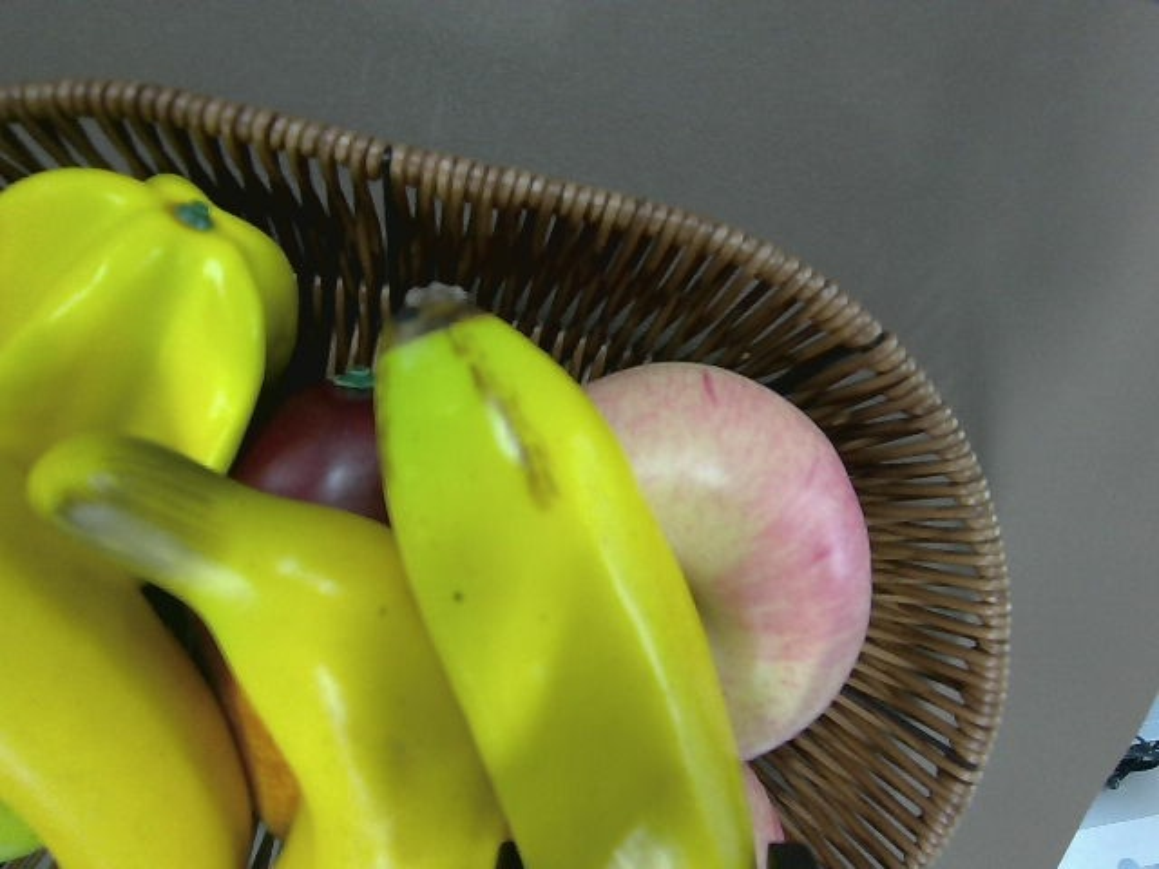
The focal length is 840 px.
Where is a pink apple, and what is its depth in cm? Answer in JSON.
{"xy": [747, 487], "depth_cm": 14.7}
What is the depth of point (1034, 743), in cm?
25.0
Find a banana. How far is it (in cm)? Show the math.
Location: (540, 565)
Endpoints: (434, 638), (665, 545)
Size in the image = √((665 − 434)² + (638 − 545)²) = 249 px
Actual size ≈ 3.6 cm
Depth = focal length × actual size ÷ size in the image = 840 × 3.6 ÷ 249 = 12.1 cm
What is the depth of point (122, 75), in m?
0.201
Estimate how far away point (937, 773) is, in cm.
21.0
